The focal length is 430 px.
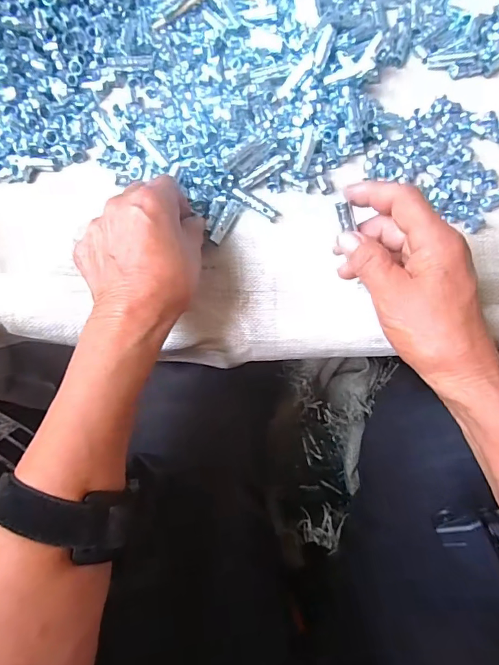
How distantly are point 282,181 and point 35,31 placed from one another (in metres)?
0.248

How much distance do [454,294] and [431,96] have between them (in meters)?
0.230

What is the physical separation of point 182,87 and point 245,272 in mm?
184

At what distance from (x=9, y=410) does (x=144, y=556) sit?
144mm

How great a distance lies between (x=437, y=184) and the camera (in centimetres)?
35.3

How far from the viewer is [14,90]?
354mm

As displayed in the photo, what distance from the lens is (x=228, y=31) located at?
0.382 meters

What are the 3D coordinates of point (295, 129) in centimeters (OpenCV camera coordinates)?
(3.9, -16.9, 36.1)

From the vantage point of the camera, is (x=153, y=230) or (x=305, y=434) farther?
(x=305, y=434)

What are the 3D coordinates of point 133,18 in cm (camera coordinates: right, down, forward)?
(-10.5, -28.5, 39.2)

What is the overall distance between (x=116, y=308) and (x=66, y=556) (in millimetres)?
132

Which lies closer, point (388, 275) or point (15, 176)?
point (388, 275)

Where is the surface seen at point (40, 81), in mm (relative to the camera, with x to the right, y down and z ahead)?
(-178, -213, 366)

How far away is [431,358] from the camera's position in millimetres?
250

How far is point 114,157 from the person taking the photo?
365 millimetres

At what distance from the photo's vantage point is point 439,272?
244 mm

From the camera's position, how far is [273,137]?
1.196 feet

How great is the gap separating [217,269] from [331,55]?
0.213 meters

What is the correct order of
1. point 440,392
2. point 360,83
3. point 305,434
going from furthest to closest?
point 305,434 > point 360,83 > point 440,392

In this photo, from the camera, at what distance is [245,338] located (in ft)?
1.076

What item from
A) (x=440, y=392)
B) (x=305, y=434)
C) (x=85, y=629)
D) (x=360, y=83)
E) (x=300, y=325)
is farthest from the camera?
(x=305, y=434)

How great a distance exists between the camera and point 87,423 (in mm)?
228

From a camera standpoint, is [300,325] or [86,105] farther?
[86,105]
